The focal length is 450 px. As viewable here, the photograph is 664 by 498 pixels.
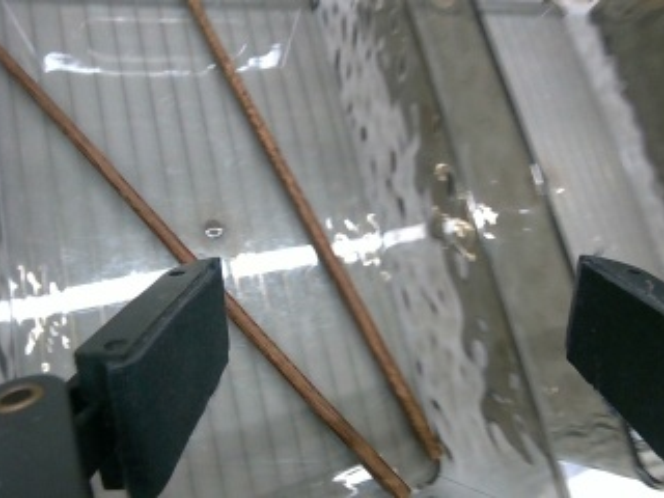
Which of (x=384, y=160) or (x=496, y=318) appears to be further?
(x=384, y=160)

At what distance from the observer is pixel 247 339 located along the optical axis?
187mm

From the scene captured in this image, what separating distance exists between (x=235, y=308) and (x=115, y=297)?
4.5 centimetres

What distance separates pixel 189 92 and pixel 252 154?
0.133 feet

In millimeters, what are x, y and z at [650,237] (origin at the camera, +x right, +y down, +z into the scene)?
(199, -7, 267)

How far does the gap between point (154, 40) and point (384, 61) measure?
0.11 metres

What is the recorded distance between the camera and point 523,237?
0.542 ft

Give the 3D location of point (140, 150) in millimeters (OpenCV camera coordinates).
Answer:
(-82, -42, 198)

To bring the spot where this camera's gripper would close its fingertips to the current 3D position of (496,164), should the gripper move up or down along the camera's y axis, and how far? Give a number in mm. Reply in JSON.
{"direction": "up", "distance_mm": 40}

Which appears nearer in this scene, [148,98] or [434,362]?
[434,362]

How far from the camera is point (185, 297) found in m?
0.08

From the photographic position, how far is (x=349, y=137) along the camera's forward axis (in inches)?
8.91

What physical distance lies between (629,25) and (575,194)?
0.12 metres

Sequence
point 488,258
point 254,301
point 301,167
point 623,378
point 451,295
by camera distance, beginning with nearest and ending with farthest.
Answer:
1. point 623,378
2. point 488,258
3. point 451,295
4. point 254,301
5. point 301,167

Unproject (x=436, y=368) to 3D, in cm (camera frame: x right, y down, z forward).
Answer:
(4.4, 4.9, 18.4)

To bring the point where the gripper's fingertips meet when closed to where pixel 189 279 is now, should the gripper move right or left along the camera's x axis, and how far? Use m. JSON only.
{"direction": "left", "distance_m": 0.045}

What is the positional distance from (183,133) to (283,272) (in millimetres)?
77

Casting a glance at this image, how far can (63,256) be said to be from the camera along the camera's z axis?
0.18 meters

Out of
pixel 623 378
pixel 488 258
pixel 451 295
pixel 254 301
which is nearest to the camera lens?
pixel 623 378

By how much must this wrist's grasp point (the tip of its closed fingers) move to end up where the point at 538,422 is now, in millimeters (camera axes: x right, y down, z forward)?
(45, 45, 19)

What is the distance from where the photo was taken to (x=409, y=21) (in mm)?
164

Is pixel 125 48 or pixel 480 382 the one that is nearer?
pixel 480 382

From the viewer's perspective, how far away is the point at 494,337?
14.5cm

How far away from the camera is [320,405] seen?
181mm

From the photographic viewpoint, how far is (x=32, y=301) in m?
0.17

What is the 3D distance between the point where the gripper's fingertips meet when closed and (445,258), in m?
0.06

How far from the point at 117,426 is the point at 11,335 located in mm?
131
